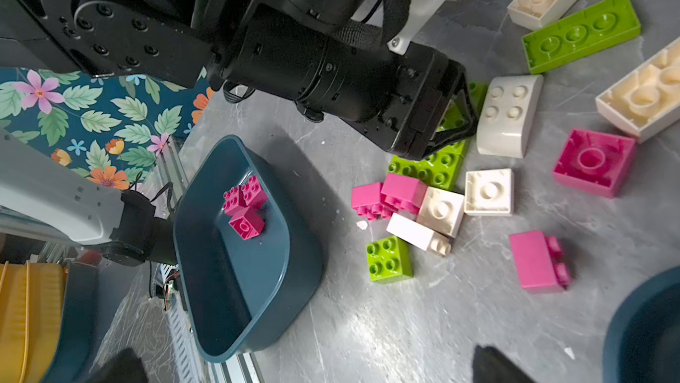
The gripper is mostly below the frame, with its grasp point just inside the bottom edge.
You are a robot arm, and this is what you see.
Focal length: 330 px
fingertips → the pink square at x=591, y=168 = 0.218 m
